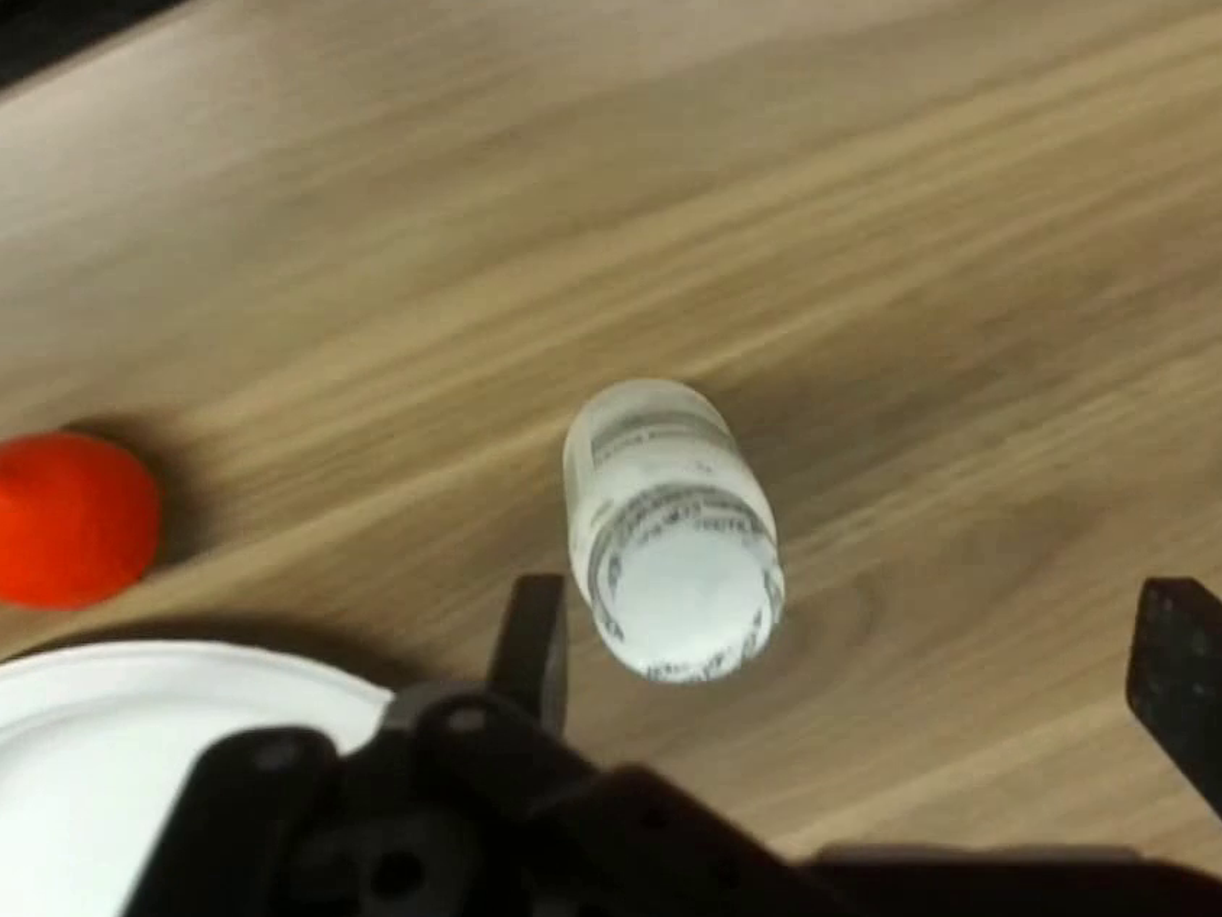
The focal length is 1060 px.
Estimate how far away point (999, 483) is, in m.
0.307
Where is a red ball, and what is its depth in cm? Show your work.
Location: (52, 506)
Edges: (52, 433), (52, 607)
Span in the image = 607 − 433 = 174 px
Real span ≈ 4.1 cm
Depth = focal length × real span ÷ span in the image = 1060 × 4.1 ÷ 174 = 25.0 cm
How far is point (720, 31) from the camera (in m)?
0.256
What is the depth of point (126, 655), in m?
0.275
